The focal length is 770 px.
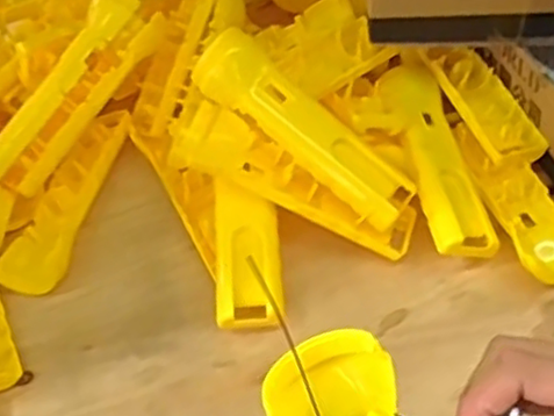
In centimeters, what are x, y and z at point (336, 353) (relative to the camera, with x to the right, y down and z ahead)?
(2.3, 5.7, 29.8)

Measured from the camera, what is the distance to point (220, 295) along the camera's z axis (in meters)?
0.479

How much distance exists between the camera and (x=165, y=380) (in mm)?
467

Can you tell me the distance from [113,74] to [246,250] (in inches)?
6.84

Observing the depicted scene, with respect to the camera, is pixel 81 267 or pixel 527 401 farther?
pixel 81 267

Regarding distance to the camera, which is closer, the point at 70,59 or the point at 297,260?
the point at 297,260

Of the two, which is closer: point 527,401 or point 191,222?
point 527,401

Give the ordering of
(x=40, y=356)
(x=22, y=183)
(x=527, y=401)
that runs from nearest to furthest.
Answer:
(x=527, y=401), (x=40, y=356), (x=22, y=183)

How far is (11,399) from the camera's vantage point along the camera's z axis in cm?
46.9

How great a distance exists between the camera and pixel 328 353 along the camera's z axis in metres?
0.298

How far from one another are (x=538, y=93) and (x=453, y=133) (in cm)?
6.8

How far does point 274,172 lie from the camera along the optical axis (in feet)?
1.683

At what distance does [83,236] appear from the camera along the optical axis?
1.783 ft

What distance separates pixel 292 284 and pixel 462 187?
13.1 centimetres

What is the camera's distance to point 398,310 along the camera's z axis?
1.582 feet

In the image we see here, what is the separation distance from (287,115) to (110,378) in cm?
19.7

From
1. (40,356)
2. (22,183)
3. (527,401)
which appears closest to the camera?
(527,401)

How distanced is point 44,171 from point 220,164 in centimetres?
13.3

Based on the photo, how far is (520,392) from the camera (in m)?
0.306

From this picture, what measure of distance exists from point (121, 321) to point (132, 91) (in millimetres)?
206

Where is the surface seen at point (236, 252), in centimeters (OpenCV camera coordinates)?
(-2.6, 2.8, 48.8)

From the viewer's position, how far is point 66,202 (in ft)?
1.841

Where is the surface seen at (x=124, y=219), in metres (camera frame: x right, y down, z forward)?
(-0.108, 0.008, 0.552)
